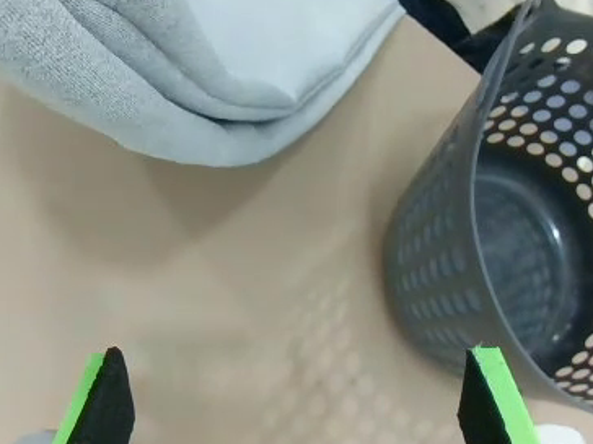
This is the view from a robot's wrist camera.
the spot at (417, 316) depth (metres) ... 0.407
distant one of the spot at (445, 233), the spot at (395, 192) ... spot at (395, 192)
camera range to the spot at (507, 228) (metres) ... 0.510
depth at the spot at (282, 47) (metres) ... 0.509
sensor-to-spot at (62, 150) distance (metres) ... 0.448
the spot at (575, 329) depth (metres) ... 0.490
